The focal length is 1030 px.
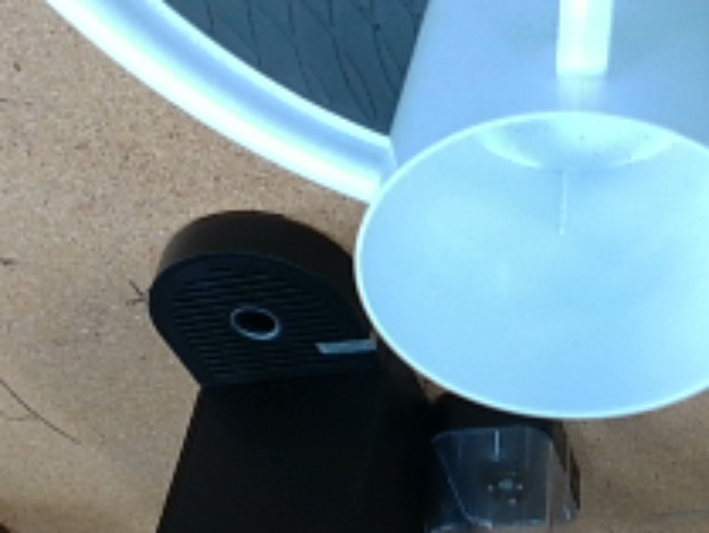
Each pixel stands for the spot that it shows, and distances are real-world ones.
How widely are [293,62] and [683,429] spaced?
1.543ft

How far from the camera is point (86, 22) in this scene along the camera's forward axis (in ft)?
0.791

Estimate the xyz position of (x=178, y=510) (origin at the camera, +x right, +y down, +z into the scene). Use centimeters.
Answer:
(-9.5, 13.3, 57.0)

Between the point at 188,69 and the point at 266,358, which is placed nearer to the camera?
the point at 188,69

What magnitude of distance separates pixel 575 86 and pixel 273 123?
0.381 ft

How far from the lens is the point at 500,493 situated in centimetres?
60.7

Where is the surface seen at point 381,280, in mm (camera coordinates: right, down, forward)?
(5, 2, 189)

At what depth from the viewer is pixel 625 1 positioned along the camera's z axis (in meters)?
0.173

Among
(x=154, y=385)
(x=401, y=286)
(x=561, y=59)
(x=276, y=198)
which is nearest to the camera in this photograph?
(x=561, y=59)

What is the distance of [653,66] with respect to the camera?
0.160 metres

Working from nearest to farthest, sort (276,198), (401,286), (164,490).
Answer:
(401,286), (276,198), (164,490)

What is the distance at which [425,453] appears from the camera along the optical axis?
2.071ft

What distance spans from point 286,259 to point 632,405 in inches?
14.00

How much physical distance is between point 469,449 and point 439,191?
1.404 ft

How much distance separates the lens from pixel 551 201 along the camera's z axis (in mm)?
236

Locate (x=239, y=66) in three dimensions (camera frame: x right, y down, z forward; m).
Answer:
(-0.027, -0.048, 0.254)

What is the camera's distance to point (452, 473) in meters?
0.625

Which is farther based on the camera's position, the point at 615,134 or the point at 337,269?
the point at 337,269

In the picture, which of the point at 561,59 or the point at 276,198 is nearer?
the point at 561,59

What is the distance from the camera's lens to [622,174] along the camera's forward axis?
237mm

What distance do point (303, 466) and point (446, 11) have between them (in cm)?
39.8

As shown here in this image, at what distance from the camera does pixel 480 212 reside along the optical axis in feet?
0.743

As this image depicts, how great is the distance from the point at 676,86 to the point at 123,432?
0.641 m
